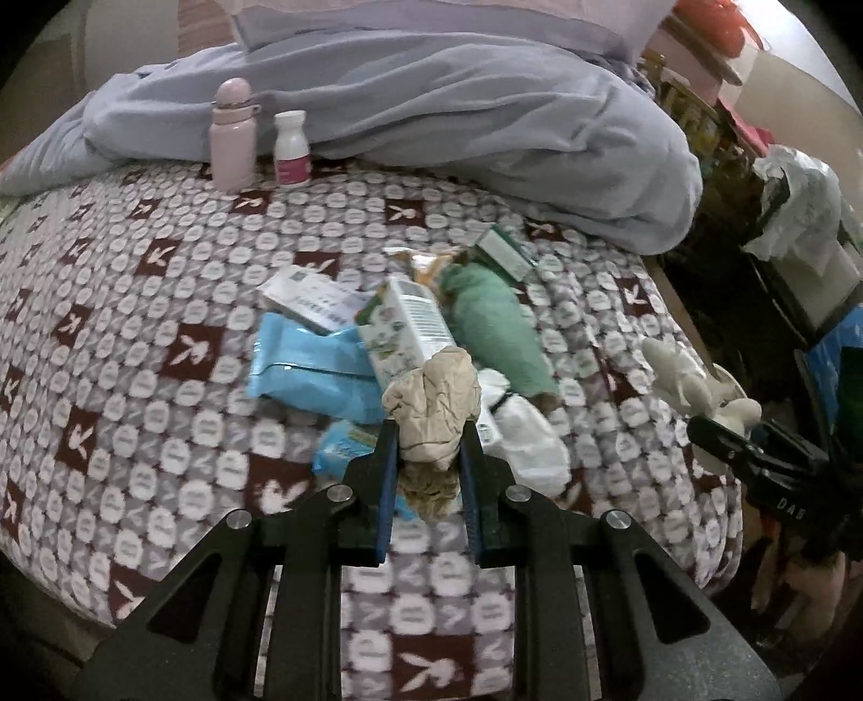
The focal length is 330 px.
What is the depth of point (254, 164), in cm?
36.0
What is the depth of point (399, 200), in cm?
39.7
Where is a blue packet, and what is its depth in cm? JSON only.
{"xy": [307, 371], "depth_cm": 21.3}
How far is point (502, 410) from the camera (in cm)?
20.3
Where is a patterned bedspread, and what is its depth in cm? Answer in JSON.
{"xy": [172, 349], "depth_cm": 22.9}
